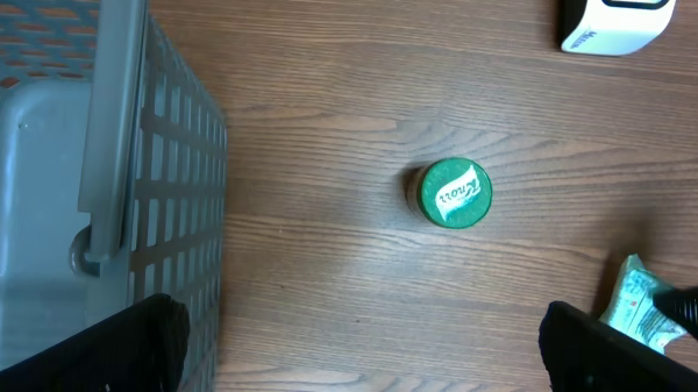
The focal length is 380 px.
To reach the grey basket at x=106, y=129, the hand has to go left.
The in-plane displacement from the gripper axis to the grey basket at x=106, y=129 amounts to 9.9 centimeters left and 2.6 centimeters up.
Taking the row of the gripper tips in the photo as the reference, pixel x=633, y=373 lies below it.
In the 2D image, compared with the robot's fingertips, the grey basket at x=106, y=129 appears higher.
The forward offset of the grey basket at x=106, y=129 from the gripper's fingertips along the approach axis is 7.1 centimeters.
